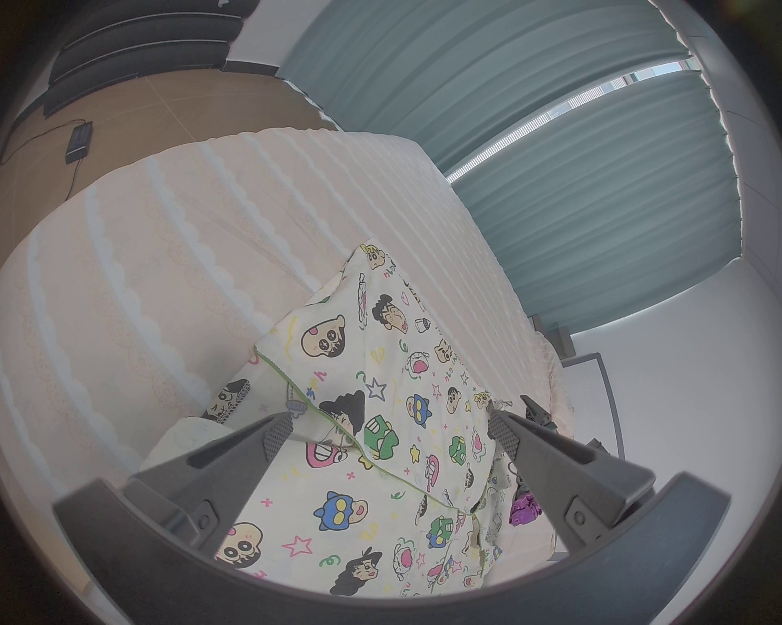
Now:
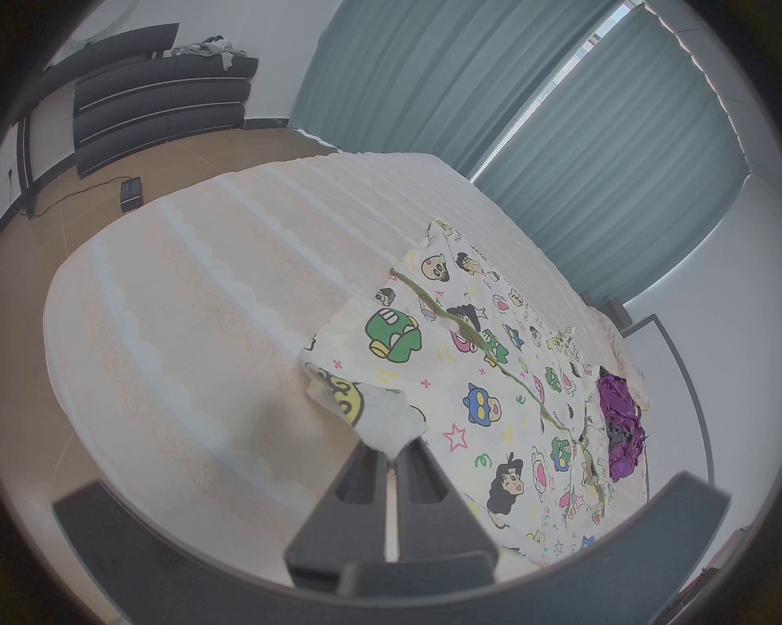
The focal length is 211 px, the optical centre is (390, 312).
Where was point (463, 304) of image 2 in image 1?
[348, 393]
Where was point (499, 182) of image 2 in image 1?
[481, 187]
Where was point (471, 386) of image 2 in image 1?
[330, 494]
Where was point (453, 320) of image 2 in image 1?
[325, 418]
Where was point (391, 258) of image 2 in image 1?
[263, 324]
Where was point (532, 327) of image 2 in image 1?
[451, 389]
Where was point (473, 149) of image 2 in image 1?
[462, 147]
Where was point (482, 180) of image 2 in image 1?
[462, 182]
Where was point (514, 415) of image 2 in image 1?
[383, 512]
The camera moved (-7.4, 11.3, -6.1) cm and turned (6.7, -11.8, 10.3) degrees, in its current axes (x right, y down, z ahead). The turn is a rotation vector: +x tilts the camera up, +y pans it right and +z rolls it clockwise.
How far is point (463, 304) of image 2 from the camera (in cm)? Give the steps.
Match in image 1: (348, 393)
Lens distortion: small
Without the rotation = (348, 393) rotated by (-6.7, 11.8, -10.3) degrees = (409, 424)
Shift in y = 424 − 304 = 120 px
Pixels from centre = 424 − 312 = 112 px
Depth = (focal length × move down − pixels from centre × move ahead) ÷ shift = (211 × 11.3 − 112 × (-6.1)) ÷ 120 = (2384.3 − (-683.2)) ÷ 120 = 3067.5 ÷ 120 = 25.6 cm
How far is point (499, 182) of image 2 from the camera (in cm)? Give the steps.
Match in image 1: (481, 187)
Lens distortion: too large to triangulate
Estimated depth ≈ 122.8 cm
